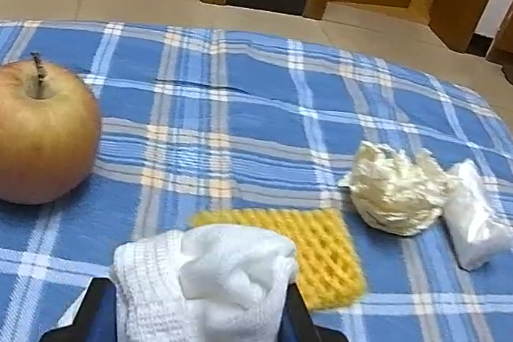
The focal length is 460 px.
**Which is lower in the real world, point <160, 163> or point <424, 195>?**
point <160, 163>

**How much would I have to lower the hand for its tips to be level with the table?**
approximately 6.1 cm

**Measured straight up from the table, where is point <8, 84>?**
approximately 5.7 cm

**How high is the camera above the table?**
approximately 17.5 cm

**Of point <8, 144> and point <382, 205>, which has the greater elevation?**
point <8, 144>

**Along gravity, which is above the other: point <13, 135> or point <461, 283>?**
point <13, 135>

